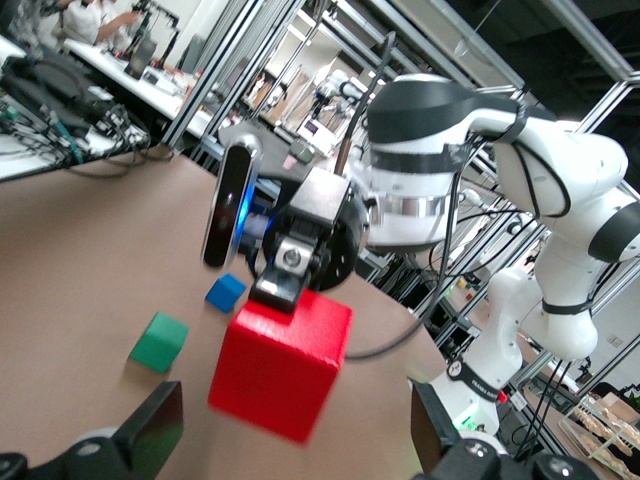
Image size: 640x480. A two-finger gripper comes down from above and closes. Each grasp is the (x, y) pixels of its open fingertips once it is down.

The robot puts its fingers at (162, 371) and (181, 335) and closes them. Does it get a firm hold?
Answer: Yes

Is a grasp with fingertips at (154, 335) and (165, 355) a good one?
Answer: No

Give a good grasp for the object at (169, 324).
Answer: [[134, 333], [181, 356]]

